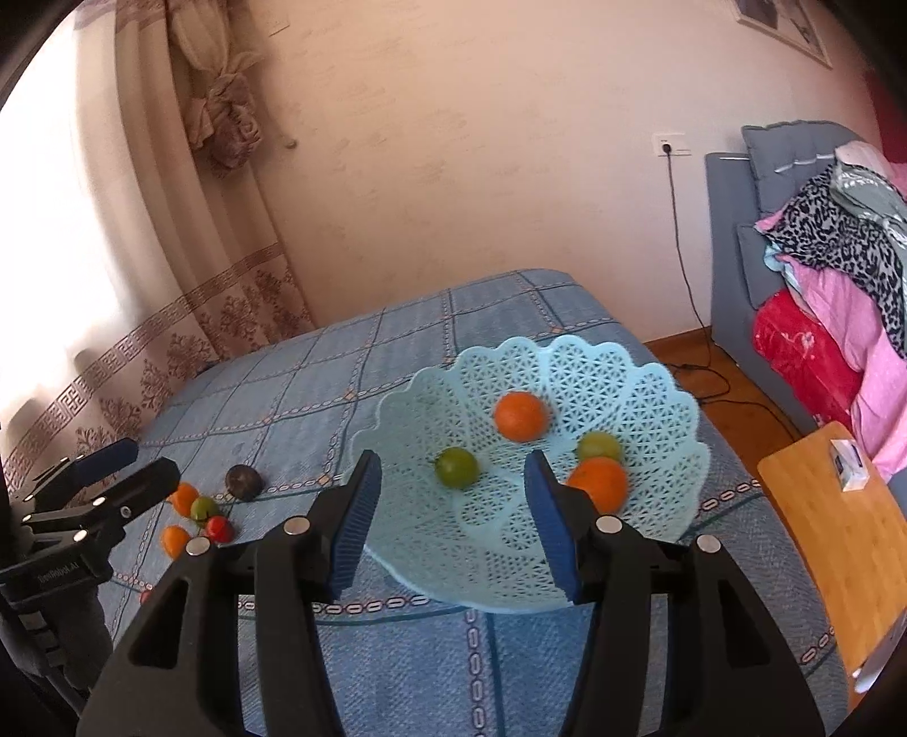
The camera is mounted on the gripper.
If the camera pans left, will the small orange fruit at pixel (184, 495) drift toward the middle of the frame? Yes.
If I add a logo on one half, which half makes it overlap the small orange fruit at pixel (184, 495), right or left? Left.
